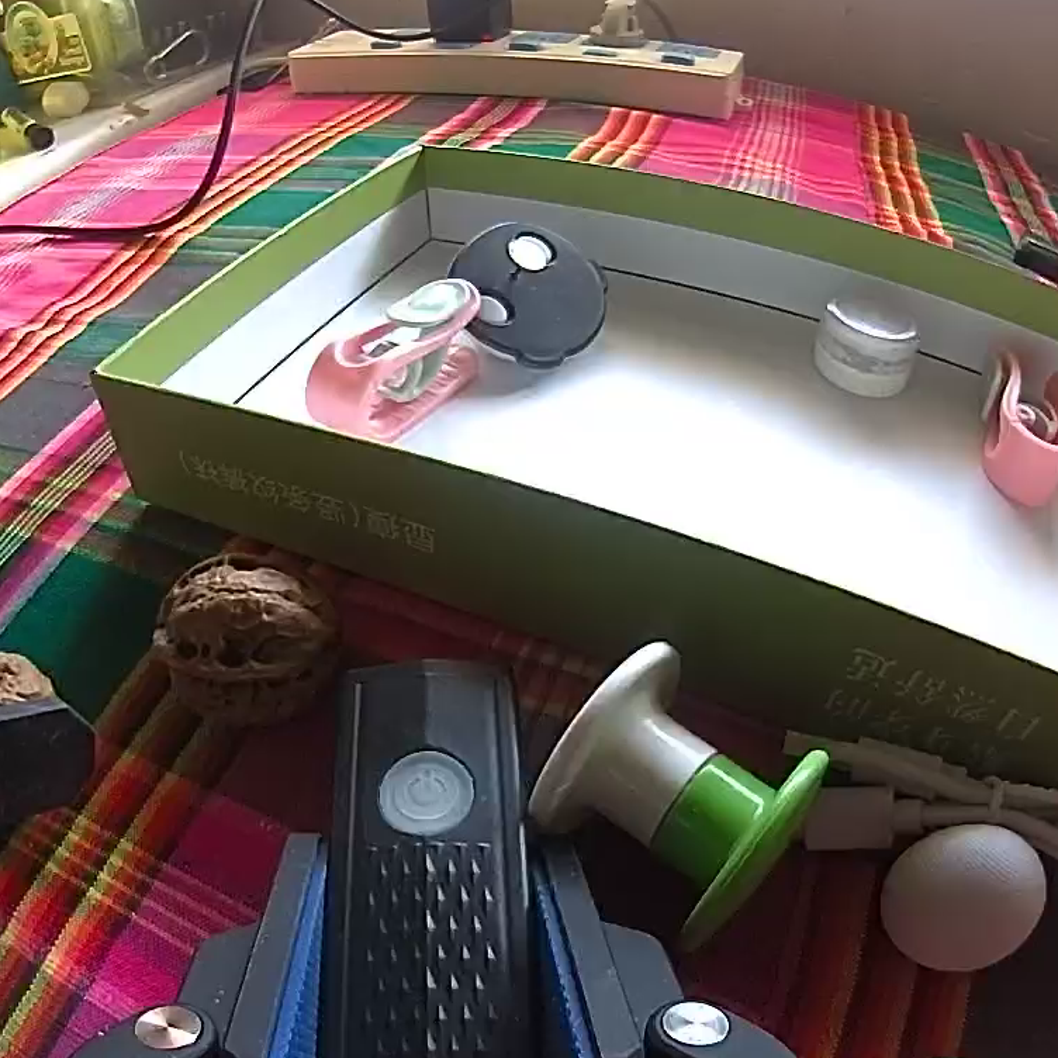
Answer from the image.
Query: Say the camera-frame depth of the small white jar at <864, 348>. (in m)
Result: approximately 0.186 m
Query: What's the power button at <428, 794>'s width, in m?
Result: approximately 0.013 m
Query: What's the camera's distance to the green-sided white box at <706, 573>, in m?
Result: approximately 0.122 m
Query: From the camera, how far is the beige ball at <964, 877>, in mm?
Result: approximately 98 mm
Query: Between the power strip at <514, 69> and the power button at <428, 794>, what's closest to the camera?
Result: the power button
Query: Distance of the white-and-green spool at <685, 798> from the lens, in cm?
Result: approximately 10.7 cm
